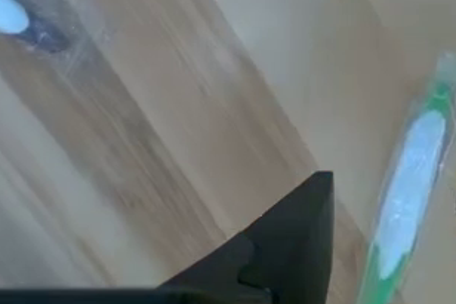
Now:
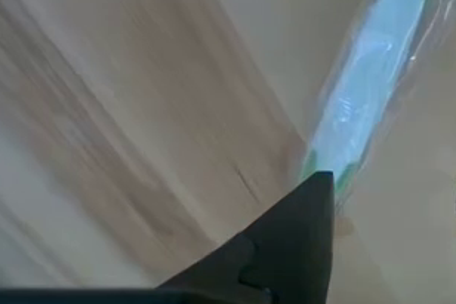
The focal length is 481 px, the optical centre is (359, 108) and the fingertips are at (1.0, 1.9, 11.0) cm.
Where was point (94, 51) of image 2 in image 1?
[211, 178]
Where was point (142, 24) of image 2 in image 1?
[245, 155]
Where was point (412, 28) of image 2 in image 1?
[438, 143]
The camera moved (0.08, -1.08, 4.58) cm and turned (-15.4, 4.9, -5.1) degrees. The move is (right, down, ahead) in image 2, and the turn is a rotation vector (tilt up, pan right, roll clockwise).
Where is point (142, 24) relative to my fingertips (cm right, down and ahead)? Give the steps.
Match in image 1: (245, 155)
Lens distortion: small
With the camera's turn undone = (245, 155) rotated by (15.4, -4.9, 5.1) degrees = (201, 12)
Shift in x = 201 − 142 = 59 px
Pixels from centre = 201 − 359 = -158 px
Depth = (focal length × move right − pixels from centre × move ahead) / shift = (481 × 0.08 − (-158) × 4.58) / 59 = (38.48 − (-723.64)) / 59 = 762.12 / 59 = 12.9 cm
Right of the camera = (x − centre x) × depth / focal length = (142 − 359) × 12.9 / 481 = -5.8 cm
Down from the camera = (y − centre y) × depth / focal length = (24 − 108) × 12.9 / 481 = -2.3 cm
Offset = (right, down, depth) − fingertips = (-5.8, -2.3, 12.9) − (1.0, 1.9, 11.0) = (-6.8, -4.2, 1.9) cm
Between the fingers? no
